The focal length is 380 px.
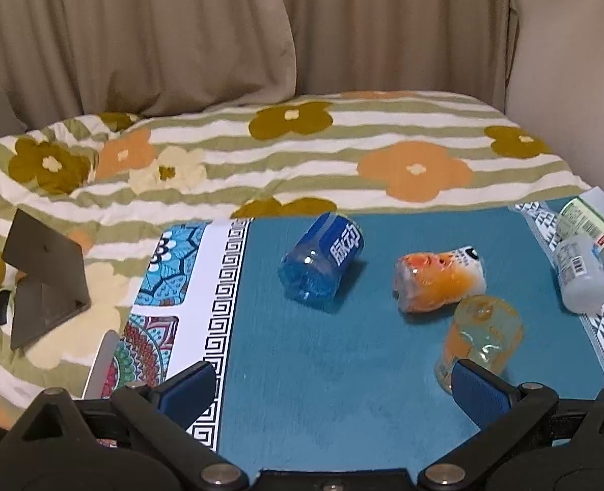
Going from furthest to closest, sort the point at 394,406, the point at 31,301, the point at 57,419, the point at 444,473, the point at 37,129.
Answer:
the point at 37,129, the point at 31,301, the point at 394,406, the point at 57,419, the point at 444,473

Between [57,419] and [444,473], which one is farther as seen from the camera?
[57,419]

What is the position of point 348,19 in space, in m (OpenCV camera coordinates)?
(0.157, -0.876, 1.269)

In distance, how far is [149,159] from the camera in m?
1.119

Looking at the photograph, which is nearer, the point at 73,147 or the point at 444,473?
the point at 444,473

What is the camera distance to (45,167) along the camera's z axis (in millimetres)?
1016

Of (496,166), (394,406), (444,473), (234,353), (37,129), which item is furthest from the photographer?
(37,129)

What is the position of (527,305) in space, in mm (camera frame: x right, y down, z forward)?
(250, 63, 365)

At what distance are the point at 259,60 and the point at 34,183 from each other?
0.881m

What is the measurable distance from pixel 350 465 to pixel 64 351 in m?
0.600

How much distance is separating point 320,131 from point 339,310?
2.629 ft

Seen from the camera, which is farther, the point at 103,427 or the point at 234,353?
the point at 234,353

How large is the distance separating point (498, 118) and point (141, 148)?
1.212m

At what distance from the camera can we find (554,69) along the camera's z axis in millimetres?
988

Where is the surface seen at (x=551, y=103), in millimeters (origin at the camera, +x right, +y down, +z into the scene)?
(857, -525, 1055)

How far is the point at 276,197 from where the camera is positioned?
2.913 feet

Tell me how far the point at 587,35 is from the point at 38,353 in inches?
64.00

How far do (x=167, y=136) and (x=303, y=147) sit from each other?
0.485 metres

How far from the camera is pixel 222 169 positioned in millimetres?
1026

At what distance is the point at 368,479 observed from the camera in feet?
0.188

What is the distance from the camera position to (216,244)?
49.0 cm

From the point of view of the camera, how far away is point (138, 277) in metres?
0.729

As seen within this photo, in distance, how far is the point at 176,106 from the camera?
1.458 meters
